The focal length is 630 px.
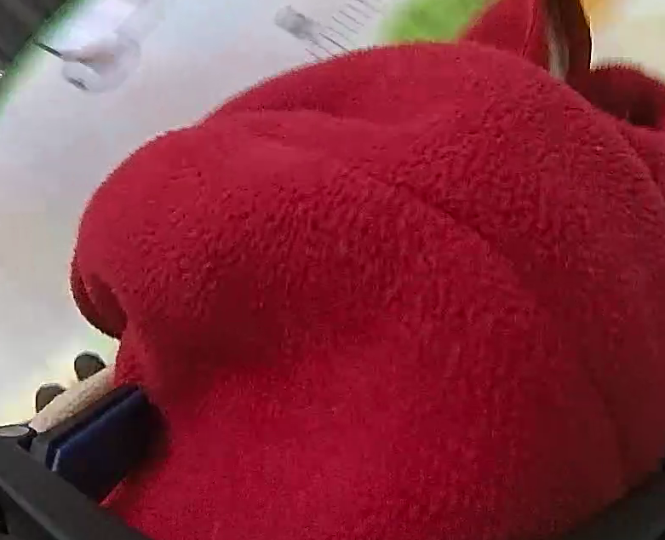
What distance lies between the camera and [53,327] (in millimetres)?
562

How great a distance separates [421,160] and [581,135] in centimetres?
2.9

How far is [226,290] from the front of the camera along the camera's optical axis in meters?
0.10

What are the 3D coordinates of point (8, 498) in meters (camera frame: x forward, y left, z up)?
(0.071, 0.042, -0.030)

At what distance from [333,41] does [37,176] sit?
0.31m

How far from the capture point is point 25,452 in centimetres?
8.2

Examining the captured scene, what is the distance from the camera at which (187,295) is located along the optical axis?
0.323 feet

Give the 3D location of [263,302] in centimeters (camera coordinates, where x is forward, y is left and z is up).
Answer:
(9.9, 1.1, -0.5)

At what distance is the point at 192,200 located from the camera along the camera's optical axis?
9.9 cm

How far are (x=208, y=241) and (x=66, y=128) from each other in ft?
1.76

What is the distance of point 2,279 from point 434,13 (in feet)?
1.59

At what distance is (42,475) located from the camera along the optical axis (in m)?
0.08

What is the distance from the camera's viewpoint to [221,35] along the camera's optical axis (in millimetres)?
552

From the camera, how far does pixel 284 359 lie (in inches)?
3.85

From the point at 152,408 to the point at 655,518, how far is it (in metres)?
0.09

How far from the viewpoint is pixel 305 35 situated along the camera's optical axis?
53.0cm

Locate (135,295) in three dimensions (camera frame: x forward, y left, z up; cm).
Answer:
(9.9, 3.2, -0.4)

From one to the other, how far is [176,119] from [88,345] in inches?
8.45
